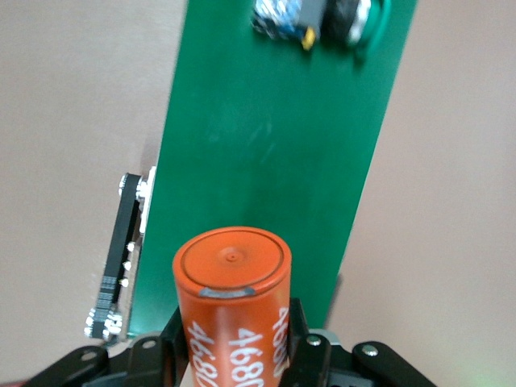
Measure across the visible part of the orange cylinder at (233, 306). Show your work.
Real size ≈ 4.2 cm
Opposite edges: (179, 306), (288, 306)
Size in pixels = 288 - 179 = 109 px
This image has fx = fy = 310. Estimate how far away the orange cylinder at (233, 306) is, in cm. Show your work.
Distance = focal length · real size / size in pixels = 310 · 4.2 / 109 = 11.9 cm
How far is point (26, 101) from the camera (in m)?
0.249
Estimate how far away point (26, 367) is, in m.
0.293
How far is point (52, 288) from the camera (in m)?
0.282
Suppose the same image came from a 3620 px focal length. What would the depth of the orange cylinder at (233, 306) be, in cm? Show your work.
Distance = focal length · real size / size in pixels = 3620 · 4.2 / 109 = 139.5 cm
